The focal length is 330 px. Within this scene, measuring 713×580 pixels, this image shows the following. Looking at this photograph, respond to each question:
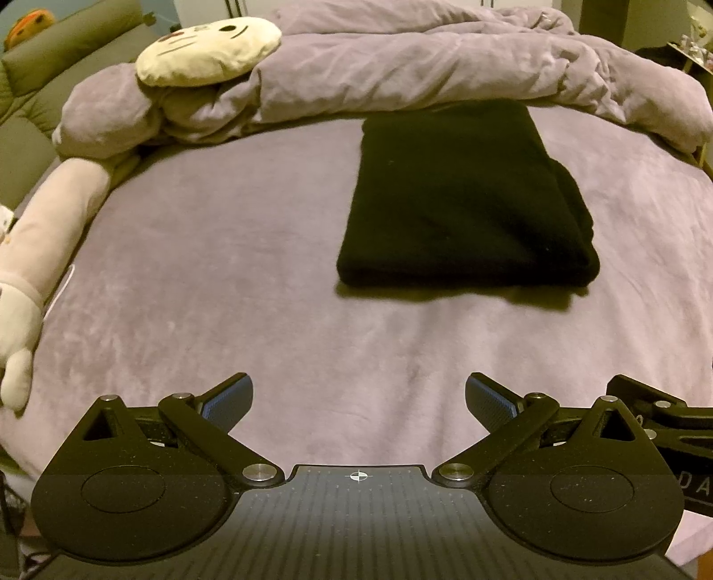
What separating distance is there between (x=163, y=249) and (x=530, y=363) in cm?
49.0

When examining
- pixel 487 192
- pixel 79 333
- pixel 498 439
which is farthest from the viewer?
pixel 79 333

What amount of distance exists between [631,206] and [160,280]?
705mm

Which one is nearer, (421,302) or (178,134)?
(421,302)

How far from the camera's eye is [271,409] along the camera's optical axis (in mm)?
292

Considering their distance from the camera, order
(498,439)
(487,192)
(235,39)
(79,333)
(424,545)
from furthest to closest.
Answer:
(235,39) > (79,333) > (487,192) > (498,439) > (424,545)

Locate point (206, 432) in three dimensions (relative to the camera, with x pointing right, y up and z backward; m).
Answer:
(-0.037, -0.033, -0.070)

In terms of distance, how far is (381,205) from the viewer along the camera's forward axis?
329 mm

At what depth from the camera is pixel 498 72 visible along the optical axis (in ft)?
1.64

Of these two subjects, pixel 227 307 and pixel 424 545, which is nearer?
pixel 424 545

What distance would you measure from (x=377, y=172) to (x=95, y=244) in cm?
51.1

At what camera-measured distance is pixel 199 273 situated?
0.39m

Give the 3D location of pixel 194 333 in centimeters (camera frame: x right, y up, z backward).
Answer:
(-18.5, -4.2, -34.4)

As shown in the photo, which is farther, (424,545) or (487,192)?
(487,192)

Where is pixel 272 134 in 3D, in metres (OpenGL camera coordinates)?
(-0.164, 0.309, -0.572)

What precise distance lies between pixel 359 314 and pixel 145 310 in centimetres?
28.0

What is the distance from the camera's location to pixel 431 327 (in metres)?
0.32

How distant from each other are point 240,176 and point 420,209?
1.111 ft

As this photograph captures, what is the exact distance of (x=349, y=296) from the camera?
0.35 metres

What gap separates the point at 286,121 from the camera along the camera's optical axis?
0.59 metres

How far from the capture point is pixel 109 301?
1.254 ft

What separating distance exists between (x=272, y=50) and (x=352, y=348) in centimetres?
59.6

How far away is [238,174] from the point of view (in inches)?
20.01
